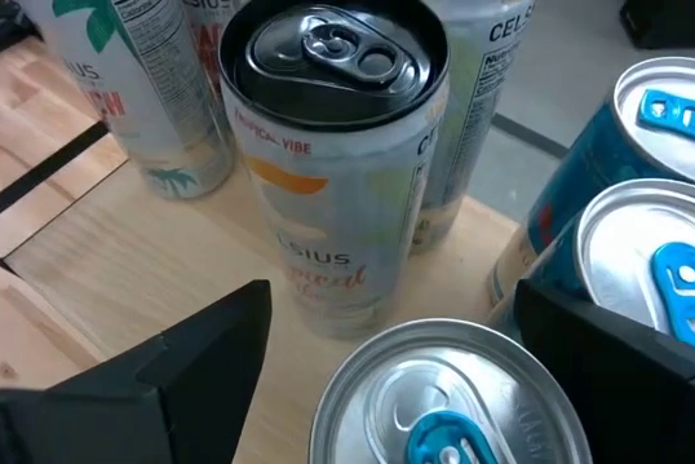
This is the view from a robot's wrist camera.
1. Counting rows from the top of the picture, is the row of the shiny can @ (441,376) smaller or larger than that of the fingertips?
The row number is larger for the shiny can @ (441,376).
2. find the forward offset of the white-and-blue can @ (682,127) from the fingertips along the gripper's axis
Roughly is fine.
Looks like 2 centimeters.
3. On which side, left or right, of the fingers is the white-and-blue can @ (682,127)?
That's right.
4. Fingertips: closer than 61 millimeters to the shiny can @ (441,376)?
Yes
